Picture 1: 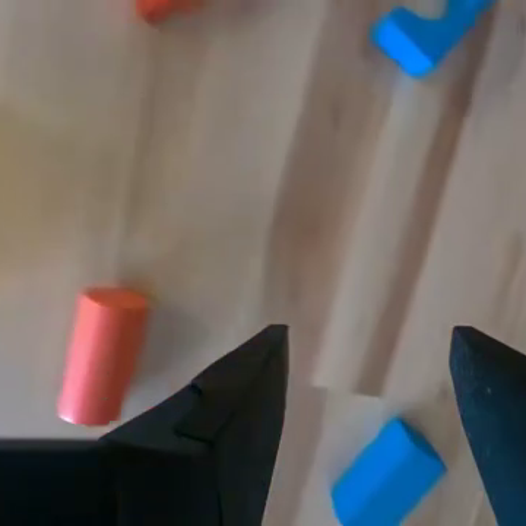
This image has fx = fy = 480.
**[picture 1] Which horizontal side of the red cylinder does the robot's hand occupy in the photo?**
right

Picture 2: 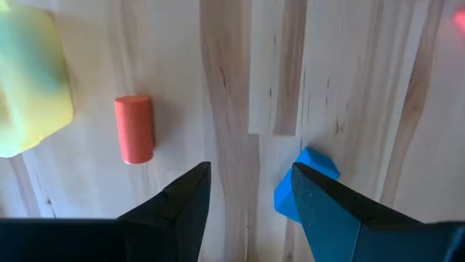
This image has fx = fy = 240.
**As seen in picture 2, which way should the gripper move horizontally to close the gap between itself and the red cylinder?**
left

